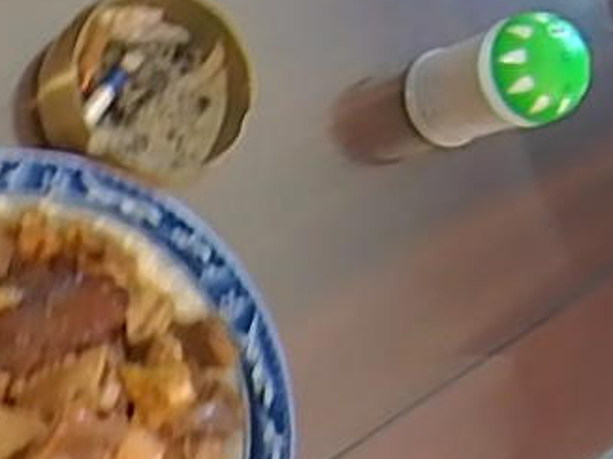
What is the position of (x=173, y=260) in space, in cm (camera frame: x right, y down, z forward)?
(-5.4, 1.3, 43.6)

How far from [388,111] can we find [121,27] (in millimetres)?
150

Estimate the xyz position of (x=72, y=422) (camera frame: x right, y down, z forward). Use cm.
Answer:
(-8.2, 6.7, 37.3)

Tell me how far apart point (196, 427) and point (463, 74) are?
8.11 inches

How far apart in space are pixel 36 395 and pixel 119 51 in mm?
151

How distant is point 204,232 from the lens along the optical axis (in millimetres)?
427

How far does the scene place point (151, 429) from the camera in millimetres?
413

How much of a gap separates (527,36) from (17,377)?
249mm

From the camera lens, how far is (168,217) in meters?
0.424

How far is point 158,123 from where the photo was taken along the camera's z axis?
1.504 feet

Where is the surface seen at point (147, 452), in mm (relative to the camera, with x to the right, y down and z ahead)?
(-61, 86, 411)

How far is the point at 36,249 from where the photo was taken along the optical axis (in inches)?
16.16

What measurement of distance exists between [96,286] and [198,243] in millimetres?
44

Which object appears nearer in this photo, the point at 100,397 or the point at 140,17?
the point at 100,397

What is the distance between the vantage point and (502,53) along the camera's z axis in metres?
0.463

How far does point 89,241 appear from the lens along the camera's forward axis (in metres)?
0.419

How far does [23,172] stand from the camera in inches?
15.82

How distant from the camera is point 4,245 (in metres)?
0.409

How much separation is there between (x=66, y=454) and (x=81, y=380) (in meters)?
0.028
